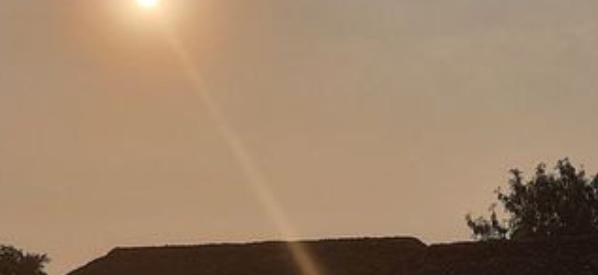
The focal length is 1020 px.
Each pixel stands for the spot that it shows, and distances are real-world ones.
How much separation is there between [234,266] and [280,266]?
1814 mm

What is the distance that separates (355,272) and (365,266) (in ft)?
1.71

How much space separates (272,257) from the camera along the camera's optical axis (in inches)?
1417

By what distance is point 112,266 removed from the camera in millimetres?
38336

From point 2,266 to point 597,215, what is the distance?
35.0 meters

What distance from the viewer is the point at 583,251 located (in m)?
30.5

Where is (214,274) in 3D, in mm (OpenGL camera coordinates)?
(-2927, -4715, -35103)

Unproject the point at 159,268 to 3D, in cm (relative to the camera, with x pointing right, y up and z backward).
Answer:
(-506, -475, -3694)

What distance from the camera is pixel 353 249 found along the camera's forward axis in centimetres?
3545

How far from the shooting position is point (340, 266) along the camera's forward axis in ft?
112

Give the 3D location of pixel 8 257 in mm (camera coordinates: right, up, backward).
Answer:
(-17706, -7307, -62265)

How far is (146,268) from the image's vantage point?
37.2 metres

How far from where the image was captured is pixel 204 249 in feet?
126

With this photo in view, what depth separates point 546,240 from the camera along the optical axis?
31748mm

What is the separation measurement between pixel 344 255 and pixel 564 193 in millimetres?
25463

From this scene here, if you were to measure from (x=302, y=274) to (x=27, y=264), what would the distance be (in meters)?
33.8

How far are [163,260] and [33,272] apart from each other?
27529 mm

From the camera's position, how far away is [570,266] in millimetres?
29629
